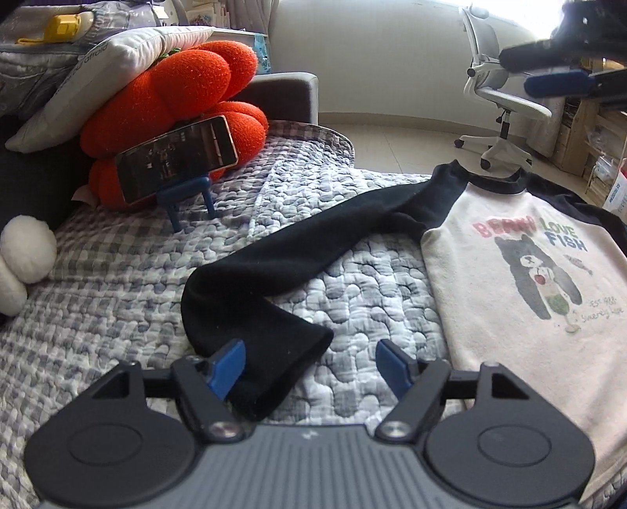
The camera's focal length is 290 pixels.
(1) In this image, is the cream shirt near (529, 281) over 460 millimetres away from the camera?
Solution: No
(2) Estimate the camera's range to the checked quilt near (129, 273). A rough figure will do. Answer in a sentence.
Solution: From the viewpoint of this photo, the checked quilt near (129, 273) is 307 millimetres away.
(3) how far away is the phone near (176, 156) from the camera in this shot
A rough figure will do. Answer in a sentence.
Solution: The z-distance from the camera to the phone near (176, 156) is 331 millimetres.
(4) Can you tell me which is farther away, the spot at pixel (194, 217) or the spot at pixel (445, 207)? Answer in a sentence.
Solution: Comparing the spot at pixel (194, 217) with the spot at pixel (445, 207), the object at greater depth is the spot at pixel (194, 217).
(5) Tell me the distance from the viewpoint to the orange cushion near (188, 105). A rough figure will do. Answer in a sentence.
Solution: The distance between the lens and the orange cushion near (188, 105) is 361 millimetres.
(6) how far is the cream shirt near (529, 281) from the phone near (176, 156) in real life
A rough figure will do. Answer in a sentence.
Solution: The direct distance between the phone near (176, 156) and the cream shirt near (529, 281) works out to 442 millimetres.
(7) The spot at pixel (227, 249) further away than the spot at pixel (469, 385)?
Solution: Yes
